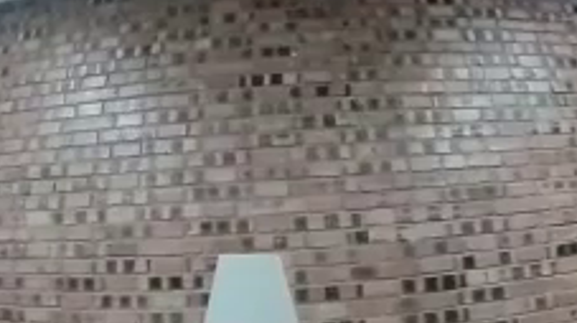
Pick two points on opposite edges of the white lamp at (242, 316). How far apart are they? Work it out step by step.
Actual span ≈ 19.5 cm
Edges: (207, 316), (296, 316)
Apparent span = 296 - 207 = 89 px
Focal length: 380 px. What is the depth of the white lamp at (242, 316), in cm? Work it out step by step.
Distance = focal length * actual span / apparent span = 380 * 19.5 / 89 = 83.3 cm
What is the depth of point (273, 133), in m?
1.368
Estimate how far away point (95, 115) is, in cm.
134.7
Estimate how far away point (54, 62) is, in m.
1.393
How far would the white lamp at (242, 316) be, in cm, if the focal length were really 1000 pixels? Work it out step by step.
Distance = focal length * actual span / apparent span = 1000 * 19.5 / 89 = 219.1 cm
